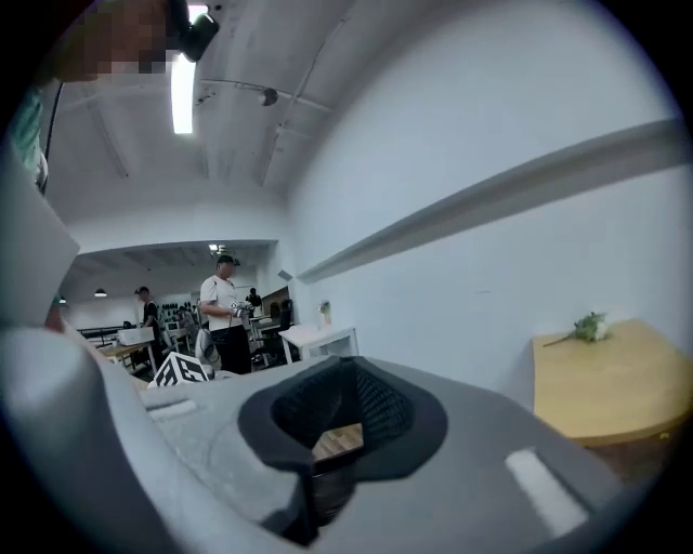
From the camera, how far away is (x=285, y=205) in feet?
8.993

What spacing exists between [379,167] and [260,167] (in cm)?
241.2

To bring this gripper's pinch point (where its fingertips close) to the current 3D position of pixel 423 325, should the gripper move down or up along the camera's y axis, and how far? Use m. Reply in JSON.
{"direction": "down", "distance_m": 0.287}

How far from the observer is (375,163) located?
1066 millimetres

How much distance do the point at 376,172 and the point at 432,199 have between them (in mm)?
511

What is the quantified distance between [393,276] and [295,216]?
189.2cm

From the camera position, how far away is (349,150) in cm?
126.9

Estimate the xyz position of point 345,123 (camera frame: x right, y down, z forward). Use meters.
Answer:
(-0.023, -1.490, 1.257)

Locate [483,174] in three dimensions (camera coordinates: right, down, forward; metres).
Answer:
(0.625, -0.471, 0.556)

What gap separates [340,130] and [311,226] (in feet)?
3.720

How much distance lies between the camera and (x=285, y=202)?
274.8cm

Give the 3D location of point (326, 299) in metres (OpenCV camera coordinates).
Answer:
(-0.287, 0.303, 2.119)

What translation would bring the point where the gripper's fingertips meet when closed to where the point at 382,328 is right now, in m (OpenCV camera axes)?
(0.304, 0.399, 1.255)

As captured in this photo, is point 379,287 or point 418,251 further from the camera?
point 379,287

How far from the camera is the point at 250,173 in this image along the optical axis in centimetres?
239.8

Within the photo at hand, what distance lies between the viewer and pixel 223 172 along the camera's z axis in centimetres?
213.8

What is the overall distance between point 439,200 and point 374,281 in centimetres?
83.5

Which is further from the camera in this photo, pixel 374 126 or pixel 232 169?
pixel 232 169

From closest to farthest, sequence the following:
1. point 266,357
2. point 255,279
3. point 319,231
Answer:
point 319,231 < point 266,357 < point 255,279

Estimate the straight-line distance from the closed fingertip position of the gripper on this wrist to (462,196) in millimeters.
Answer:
982

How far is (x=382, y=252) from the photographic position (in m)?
1.310

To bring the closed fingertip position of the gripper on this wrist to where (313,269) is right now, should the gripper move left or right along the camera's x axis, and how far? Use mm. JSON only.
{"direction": "left", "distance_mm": 464}

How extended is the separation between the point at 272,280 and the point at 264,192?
2.430 meters

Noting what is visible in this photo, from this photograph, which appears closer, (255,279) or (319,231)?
(319,231)

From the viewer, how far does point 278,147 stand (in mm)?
1817

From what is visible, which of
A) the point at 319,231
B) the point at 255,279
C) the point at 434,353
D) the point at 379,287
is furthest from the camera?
the point at 255,279

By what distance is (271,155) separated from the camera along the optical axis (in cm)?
189.2
